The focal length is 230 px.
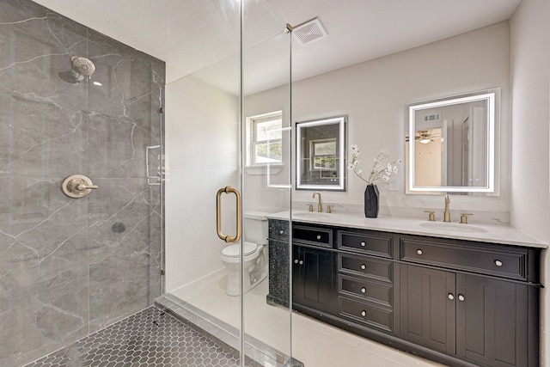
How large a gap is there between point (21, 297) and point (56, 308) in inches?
8.0

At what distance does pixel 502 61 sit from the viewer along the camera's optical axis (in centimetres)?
172

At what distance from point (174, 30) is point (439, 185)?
8.11 feet

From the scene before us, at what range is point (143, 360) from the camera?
56.6 inches

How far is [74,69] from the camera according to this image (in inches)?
61.7

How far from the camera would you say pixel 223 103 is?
1.84 m

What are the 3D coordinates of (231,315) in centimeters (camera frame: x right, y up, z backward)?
(-32, -97, -169)

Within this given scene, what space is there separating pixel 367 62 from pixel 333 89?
392 millimetres

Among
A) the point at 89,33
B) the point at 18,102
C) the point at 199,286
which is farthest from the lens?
the point at 199,286

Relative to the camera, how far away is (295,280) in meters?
2.07

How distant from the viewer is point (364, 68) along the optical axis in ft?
7.48

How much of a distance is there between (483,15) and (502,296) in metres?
1.87

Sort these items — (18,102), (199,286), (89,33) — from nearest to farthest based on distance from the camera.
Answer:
(18,102), (89,33), (199,286)

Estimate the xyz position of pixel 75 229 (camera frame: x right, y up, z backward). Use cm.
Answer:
(-139, -32, -160)

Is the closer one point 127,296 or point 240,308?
point 240,308

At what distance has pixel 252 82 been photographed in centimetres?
151

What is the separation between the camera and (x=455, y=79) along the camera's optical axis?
73.6 inches

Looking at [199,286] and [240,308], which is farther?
[199,286]

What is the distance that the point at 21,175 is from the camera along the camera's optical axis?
138 cm

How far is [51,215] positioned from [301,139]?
224cm

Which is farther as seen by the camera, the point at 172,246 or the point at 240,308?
the point at 172,246

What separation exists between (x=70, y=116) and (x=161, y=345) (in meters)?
1.67

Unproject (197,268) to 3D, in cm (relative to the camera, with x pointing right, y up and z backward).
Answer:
(-72, -79, -214)
